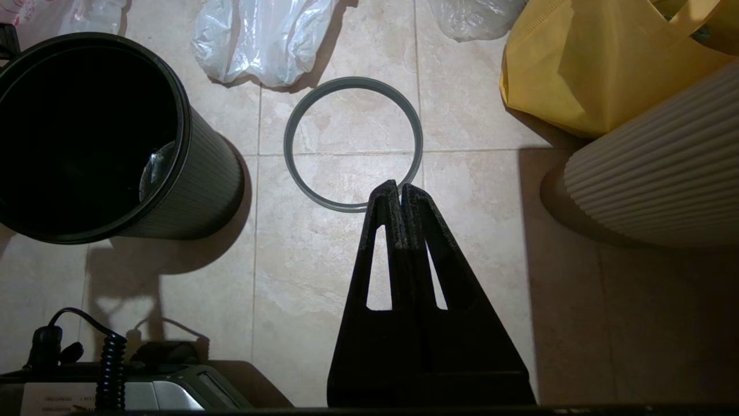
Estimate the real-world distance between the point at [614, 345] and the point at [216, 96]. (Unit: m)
0.850 m.
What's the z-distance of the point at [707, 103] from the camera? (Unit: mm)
339 mm.
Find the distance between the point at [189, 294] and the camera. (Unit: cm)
65.5 cm.
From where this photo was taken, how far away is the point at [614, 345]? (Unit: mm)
626 mm.
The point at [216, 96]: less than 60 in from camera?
Yes.
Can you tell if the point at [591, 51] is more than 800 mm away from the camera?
No.
